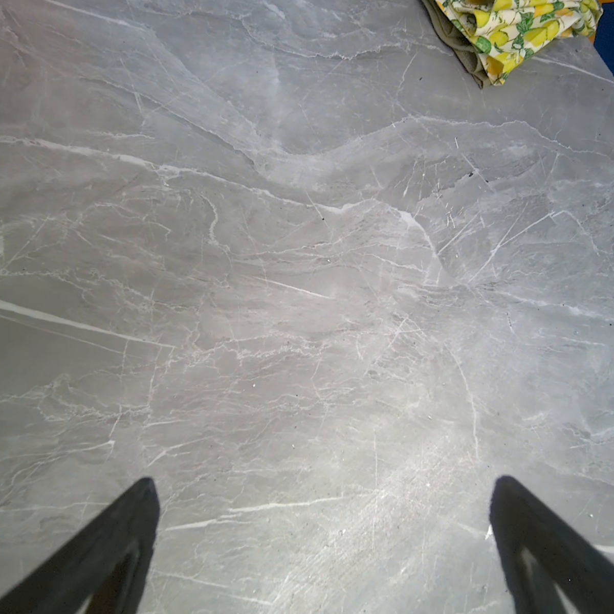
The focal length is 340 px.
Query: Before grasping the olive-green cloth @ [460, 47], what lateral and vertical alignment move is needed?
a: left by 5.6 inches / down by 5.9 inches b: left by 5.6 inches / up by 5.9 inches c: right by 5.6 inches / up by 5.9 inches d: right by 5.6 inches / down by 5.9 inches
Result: c: right by 5.6 inches / up by 5.9 inches
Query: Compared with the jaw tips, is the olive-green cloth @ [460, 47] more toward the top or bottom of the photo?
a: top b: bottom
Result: a: top
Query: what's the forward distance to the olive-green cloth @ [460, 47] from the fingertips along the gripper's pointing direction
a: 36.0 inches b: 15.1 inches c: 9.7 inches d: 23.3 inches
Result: b: 15.1 inches
